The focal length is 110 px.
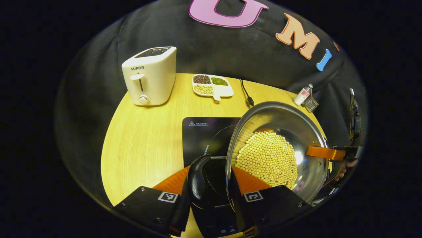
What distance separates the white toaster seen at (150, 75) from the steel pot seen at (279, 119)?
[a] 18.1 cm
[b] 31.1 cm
[b]
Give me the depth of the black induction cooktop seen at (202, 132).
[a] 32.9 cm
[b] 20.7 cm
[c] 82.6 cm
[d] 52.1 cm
[b]
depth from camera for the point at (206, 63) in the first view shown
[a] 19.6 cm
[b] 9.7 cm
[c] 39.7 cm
[c]
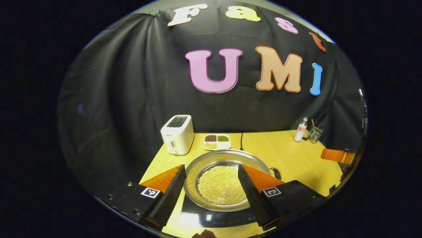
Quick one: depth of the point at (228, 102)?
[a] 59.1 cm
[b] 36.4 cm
[a]
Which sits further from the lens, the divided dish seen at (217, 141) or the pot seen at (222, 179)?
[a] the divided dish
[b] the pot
[a]
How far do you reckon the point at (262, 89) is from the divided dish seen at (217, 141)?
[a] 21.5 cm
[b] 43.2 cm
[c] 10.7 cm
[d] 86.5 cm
[b]
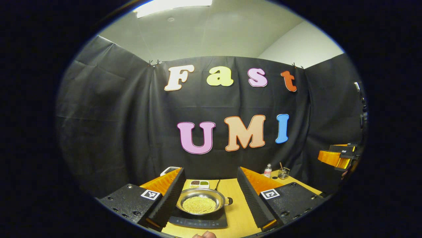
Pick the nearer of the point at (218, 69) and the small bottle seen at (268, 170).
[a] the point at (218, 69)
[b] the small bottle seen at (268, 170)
[b]
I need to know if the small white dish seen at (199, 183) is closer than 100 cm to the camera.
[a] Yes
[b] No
[a]
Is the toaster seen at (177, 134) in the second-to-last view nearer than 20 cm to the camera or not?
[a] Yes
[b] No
[b]
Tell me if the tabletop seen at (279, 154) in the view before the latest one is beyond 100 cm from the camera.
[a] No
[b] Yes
[a]
